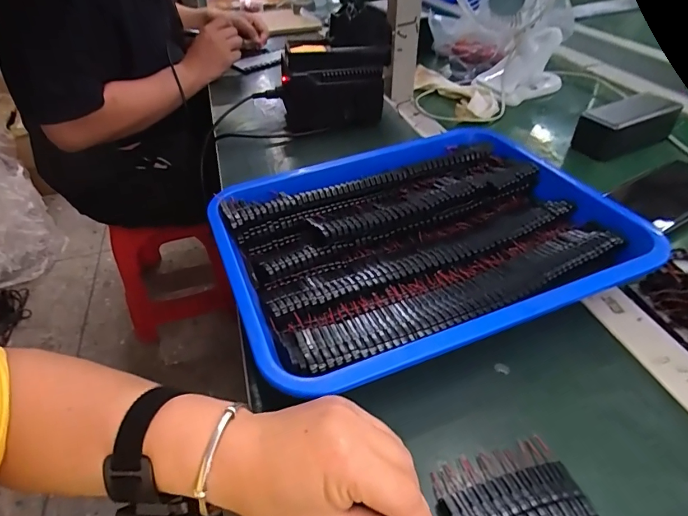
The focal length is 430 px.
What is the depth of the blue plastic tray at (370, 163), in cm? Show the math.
Edges: (257, 365), (663, 236)
Physical size ≈ 41.4 cm
Size in the image = √((663 - 257)² + (365 - 236)²) = 426 px
Depth = focal length · physical size / size in the image = 430 · 41.4 / 426 = 41.8 cm
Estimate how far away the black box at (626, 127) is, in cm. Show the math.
Edges: (571, 144), (682, 106)
Physical size ≈ 15.4 cm
Size in the image = √((682 - 571)² + (144 - 106)²) = 117 px
Depth = focal length · physical size / size in the image = 430 · 15.4 / 117 = 56.6 cm
